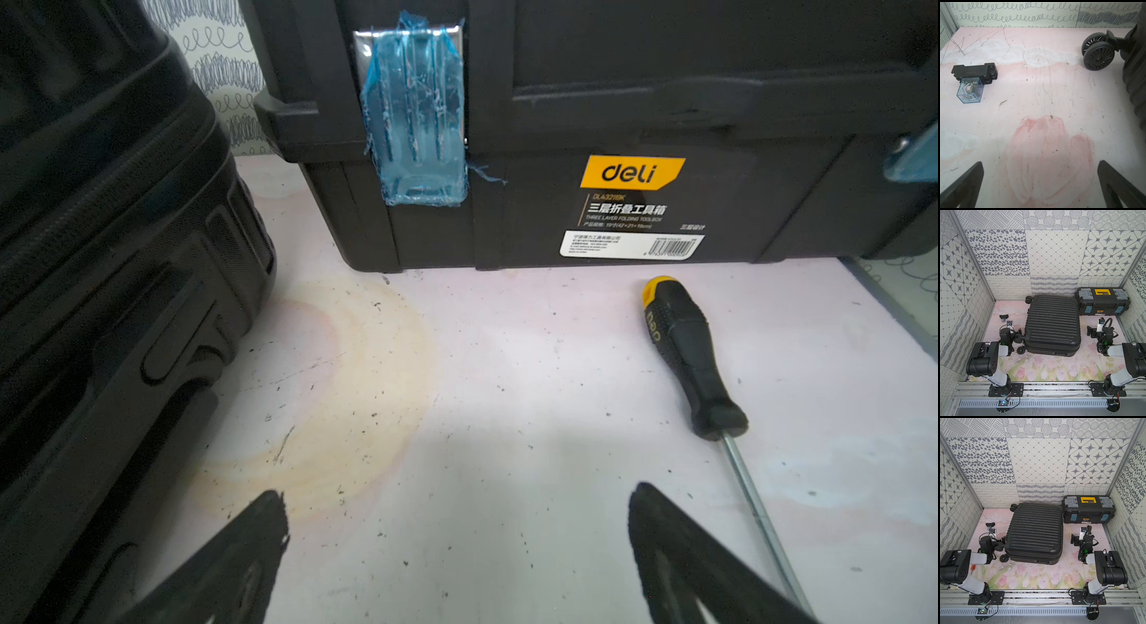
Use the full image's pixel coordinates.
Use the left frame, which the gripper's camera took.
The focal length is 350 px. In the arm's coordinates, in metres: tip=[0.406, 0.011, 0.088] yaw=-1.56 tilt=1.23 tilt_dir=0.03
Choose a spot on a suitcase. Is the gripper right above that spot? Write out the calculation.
Suitcase: pixel (89, 271)
Where the gripper would land: (461, 565)
Offset right in the image ≈ -0.117 m
Offset up in the image ≈ 0.057 m
Image right, in the arm's axes = (cos(yaw), sin(yaw)) = (cos(-1.56), sin(-1.56)) = (0.011, -1.000)
Image up, in the arm's axes = (-sin(yaw), cos(yaw)) = (1.000, 0.011)
Move = offset right × image right + offset up × image up = -0.117 × (0.011, -1.000) + 0.057 × (1.000, 0.011) = (0.056, 0.118) m
Target = tip + move = (0.406, 0.011) + (0.056, 0.118) = (0.462, 0.129) m
Length of the move = √(0.056² + 0.118²) = 0.131 m
Lined up (within 0.02 m)? 0.131 ≥ 0.02, so no
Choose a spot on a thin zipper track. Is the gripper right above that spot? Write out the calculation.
Thin zipper track: pixel (117, 179)
Where the gripper would land: (461, 565)
Offset right in the image ≈ -0.113 m
Offset up in the image ≈ 0.082 m
Image right, in the arm's axes = (cos(yaw), sin(yaw)) = (cos(-1.56), sin(-1.56)) = (0.011, -1.000)
Image up, in the arm's axes = (-sin(yaw), cos(yaw)) = (1.000, 0.011)
Move = offset right × image right + offset up × image up = -0.113 × (0.011, -1.000) + 0.082 × (1.000, 0.011) = (0.081, 0.114) m
Target = tip + move = (0.406, 0.011) + (0.081, 0.114) = (0.487, 0.125) m
Length of the move = √(0.081² + 0.114²) = 0.140 m
Lined up (within 0.02 m)? 0.140 ≥ 0.02, so no
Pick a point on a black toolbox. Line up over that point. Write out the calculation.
Black toolbox: pixel (606, 109)
Where the gripper would land: (461, 565)
Offset right in the image ≈ 0.072 m
Offset up in the image ≈ 0.141 m
Image right, in the arm's axes = (cos(yaw), sin(yaw)) = (cos(-1.56), sin(-1.56)) = (0.011, -1.000)
Image up, in the arm's axes = (-sin(yaw), cos(yaw)) = (1.000, 0.011)
Move = offset right × image right + offset up × image up = 0.072 × (0.011, -1.000) + 0.141 × (1.000, 0.011) = (0.142, -0.070) m
Target = tip + move = (0.406, 0.011) + (0.142, -0.070) = (0.548, -0.059) m
Length of the move = √(0.142² + (-0.070)²) = 0.158 m
Lined up before moving (within 0.02 m)? 0.158 ≥ 0.02, so no
